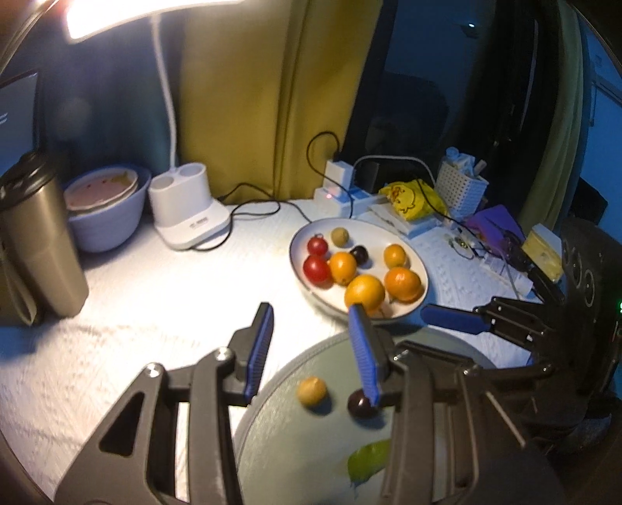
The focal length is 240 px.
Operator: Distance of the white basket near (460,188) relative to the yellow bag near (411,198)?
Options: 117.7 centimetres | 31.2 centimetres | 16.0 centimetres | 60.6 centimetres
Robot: 16.0 centimetres
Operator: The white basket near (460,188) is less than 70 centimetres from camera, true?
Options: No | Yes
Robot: Yes
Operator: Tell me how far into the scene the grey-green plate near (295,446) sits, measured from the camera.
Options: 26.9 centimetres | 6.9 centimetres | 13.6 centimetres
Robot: 13.6 centimetres
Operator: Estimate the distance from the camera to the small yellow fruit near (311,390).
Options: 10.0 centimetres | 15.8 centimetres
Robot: 15.8 centimetres
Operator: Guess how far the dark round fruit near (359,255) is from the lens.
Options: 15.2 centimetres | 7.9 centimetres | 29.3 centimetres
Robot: 29.3 centimetres
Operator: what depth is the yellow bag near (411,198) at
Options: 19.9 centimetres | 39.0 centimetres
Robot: 39.0 centimetres
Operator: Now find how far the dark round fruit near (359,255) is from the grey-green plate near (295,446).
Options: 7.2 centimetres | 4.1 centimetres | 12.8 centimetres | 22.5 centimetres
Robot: 22.5 centimetres
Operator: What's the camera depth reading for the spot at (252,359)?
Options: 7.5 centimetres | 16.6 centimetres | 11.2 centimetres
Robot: 7.5 centimetres
